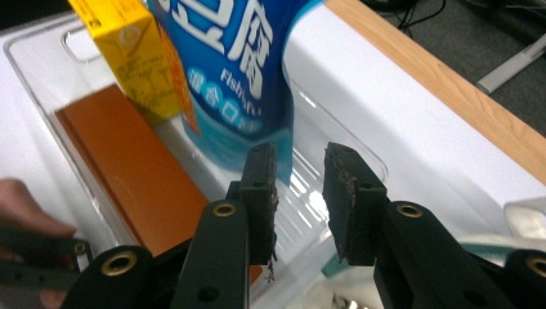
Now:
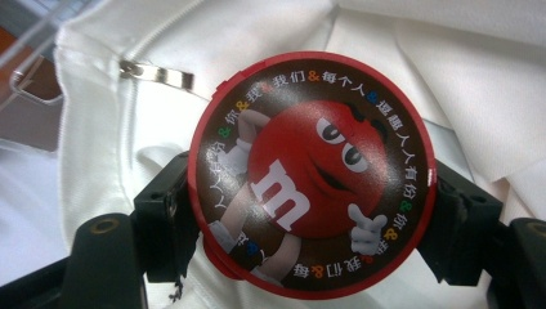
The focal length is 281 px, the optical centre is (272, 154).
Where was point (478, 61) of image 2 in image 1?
out of view
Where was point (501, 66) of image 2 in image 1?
out of view
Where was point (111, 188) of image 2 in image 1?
out of view
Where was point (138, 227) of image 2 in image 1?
on the gripper
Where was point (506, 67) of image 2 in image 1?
out of view
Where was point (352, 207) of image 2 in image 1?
out of view
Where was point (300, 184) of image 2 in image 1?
out of view
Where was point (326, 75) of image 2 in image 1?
out of view
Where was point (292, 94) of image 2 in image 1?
out of view
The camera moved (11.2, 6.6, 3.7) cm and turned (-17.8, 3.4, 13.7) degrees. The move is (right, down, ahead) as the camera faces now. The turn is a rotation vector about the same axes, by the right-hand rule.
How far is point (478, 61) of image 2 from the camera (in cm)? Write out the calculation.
Match in image 1: out of view, so can't triangulate
Estimated depth ~ 15.5 cm
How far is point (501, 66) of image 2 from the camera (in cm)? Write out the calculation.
Match in image 1: out of view, so can't triangulate
Estimated depth ~ 14.9 cm
